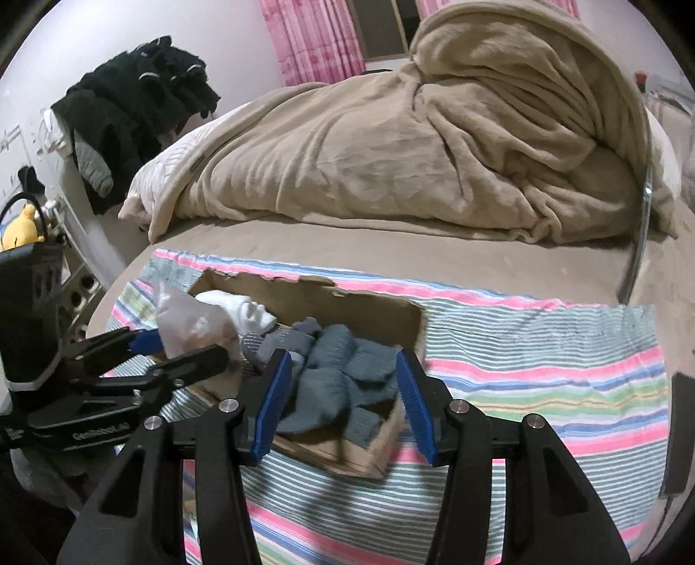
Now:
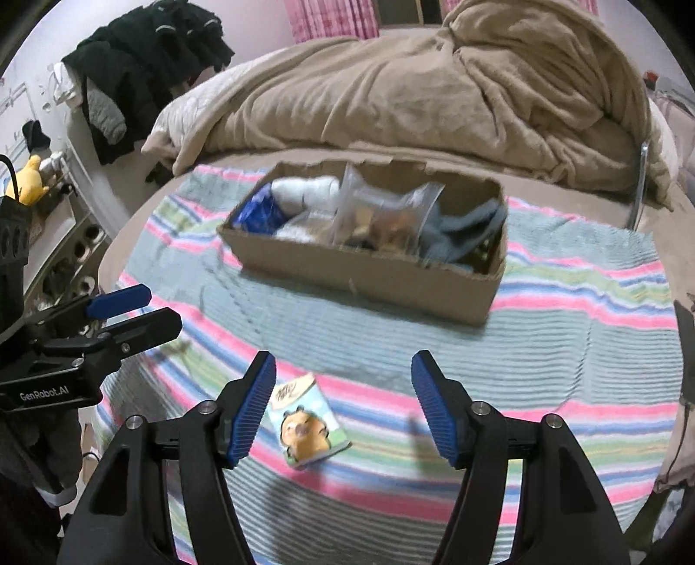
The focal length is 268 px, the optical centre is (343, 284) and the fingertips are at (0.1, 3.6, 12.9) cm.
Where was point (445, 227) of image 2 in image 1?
[351, 371]
